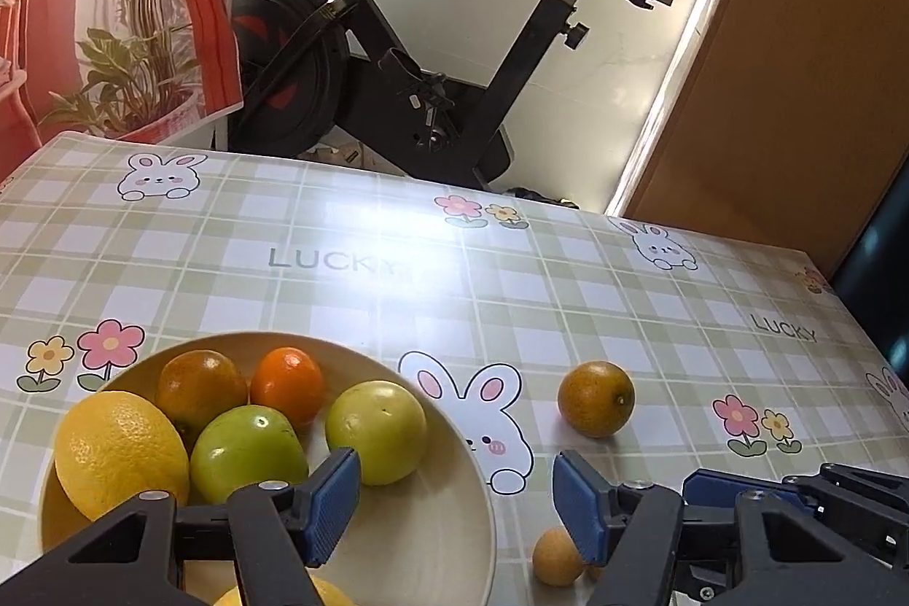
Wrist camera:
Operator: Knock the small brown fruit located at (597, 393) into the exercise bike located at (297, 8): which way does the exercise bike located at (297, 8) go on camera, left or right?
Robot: left
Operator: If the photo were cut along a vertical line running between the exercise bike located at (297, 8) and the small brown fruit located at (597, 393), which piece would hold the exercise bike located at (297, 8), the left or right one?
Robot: left
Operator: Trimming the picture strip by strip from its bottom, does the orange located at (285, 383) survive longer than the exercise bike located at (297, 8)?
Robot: no
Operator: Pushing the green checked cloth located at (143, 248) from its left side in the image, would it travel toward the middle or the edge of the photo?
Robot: the middle
